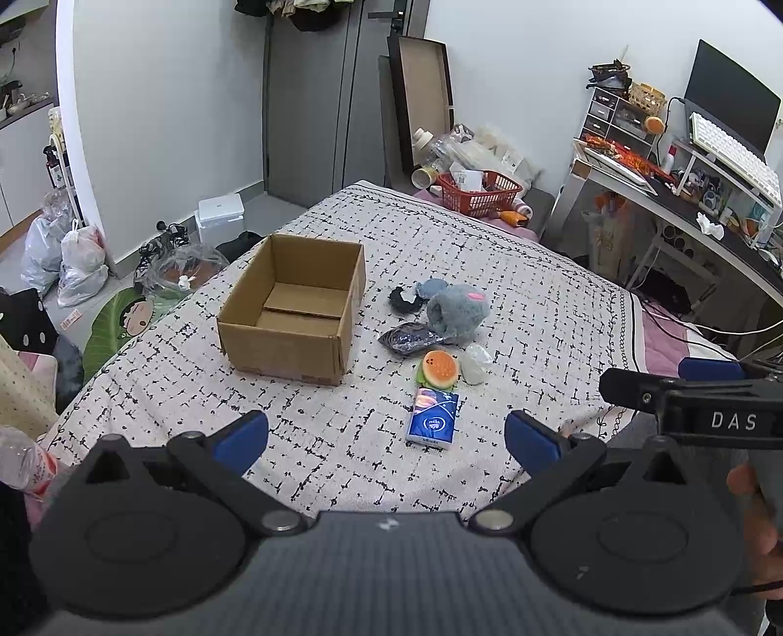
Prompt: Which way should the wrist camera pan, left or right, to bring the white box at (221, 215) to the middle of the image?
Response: left

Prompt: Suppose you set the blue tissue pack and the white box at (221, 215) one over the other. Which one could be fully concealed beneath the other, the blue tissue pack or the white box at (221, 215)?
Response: the blue tissue pack

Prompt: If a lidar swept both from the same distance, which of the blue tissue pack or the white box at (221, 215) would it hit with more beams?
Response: the white box

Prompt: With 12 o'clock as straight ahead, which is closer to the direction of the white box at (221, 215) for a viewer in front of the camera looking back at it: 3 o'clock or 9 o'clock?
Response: 3 o'clock

